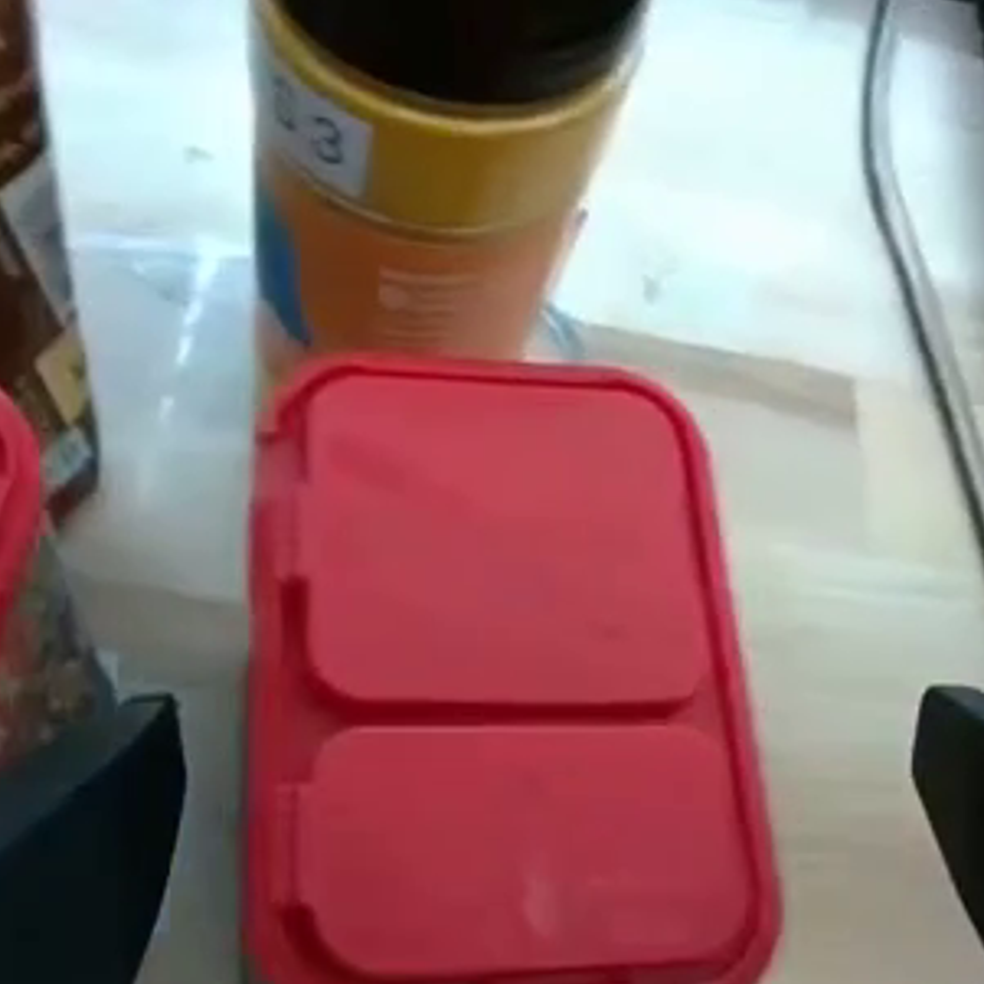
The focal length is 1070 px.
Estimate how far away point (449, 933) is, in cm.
8.5
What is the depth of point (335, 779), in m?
0.088
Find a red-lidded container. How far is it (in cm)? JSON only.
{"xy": [508, 858], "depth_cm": 8.9}
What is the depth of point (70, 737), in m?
0.094
